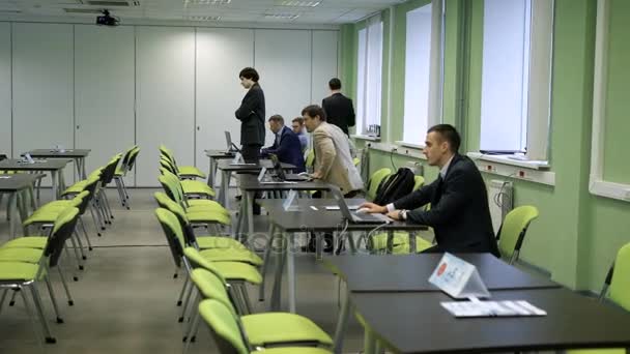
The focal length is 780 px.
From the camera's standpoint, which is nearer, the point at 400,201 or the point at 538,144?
the point at 400,201

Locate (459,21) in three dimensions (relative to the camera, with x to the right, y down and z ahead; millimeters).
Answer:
(1604, -1730, 8641)

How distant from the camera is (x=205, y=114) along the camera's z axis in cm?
1374

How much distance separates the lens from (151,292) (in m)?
5.96

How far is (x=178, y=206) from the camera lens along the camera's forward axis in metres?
4.91

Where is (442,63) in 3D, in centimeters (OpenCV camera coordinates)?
(150, -133, 915)

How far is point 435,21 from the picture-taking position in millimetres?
9211

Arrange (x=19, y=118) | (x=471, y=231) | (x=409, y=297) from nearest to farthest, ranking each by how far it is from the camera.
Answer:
1. (x=409, y=297)
2. (x=471, y=231)
3. (x=19, y=118)

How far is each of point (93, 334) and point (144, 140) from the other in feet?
29.8

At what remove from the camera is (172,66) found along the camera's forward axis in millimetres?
13570

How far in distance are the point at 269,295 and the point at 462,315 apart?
3.38 metres

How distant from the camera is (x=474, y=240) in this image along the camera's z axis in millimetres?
4383

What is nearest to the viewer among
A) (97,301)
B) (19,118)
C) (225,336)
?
(225,336)

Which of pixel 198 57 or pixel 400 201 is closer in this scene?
pixel 400 201

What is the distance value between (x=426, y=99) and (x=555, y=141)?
165 inches

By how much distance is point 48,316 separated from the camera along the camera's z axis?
523cm

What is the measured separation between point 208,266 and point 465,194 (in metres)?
1.84

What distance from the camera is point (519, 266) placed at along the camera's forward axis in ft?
22.9

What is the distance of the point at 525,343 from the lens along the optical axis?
2320 millimetres

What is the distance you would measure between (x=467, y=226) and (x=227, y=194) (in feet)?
16.9

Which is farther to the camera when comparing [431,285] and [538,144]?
[538,144]

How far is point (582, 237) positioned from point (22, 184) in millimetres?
4434

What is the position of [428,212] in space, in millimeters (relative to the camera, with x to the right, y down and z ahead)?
(651, 205, 4465)
